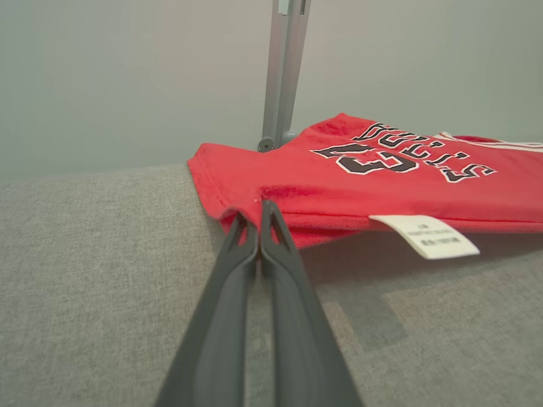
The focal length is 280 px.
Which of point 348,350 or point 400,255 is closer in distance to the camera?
point 348,350

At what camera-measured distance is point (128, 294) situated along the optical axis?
134 mm

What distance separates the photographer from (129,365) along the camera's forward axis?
11.0 cm

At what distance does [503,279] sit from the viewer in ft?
0.557

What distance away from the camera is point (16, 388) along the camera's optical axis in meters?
0.097

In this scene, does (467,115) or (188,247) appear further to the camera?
(467,115)

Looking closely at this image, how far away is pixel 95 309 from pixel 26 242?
70 millimetres

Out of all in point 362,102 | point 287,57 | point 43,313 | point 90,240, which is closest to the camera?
point 43,313

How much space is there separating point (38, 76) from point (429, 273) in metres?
0.519

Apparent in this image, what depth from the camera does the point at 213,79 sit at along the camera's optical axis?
0.463 meters

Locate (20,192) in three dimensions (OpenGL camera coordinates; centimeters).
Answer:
(-18.0, 0.8, -18.5)

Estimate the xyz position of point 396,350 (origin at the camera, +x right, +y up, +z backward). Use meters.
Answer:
(0.056, -0.066, -0.130)

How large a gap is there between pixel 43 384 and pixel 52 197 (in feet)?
0.429

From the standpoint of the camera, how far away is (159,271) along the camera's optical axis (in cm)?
14.7

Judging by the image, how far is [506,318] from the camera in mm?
149

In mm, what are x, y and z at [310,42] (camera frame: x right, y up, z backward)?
(70, 288, -496)

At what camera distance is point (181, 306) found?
0.436 feet

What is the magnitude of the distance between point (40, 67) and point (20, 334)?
0.414m

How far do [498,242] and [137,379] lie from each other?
22.8 centimetres

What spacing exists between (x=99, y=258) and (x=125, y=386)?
0.071m

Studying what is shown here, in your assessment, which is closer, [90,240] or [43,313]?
[43,313]

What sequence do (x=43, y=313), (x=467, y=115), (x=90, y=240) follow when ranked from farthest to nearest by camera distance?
(x=467, y=115), (x=90, y=240), (x=43, y=313)

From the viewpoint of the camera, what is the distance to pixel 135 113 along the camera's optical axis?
0.450 meters
